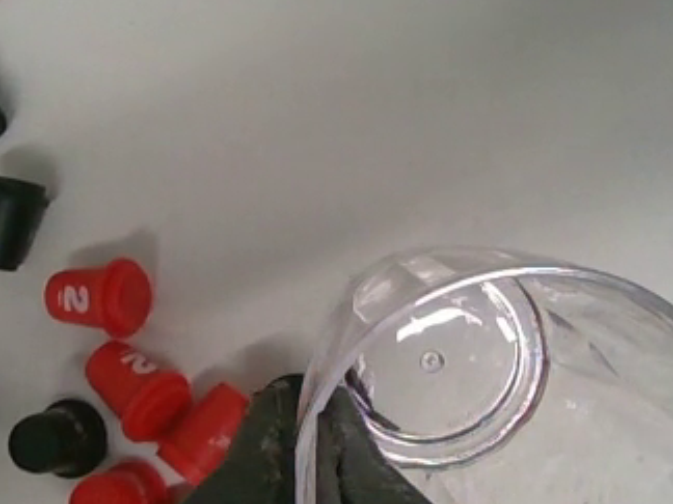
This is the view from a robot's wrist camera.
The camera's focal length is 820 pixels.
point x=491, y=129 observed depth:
370 millimetres
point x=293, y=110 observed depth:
388 millimetres
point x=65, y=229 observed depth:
397 millimetres
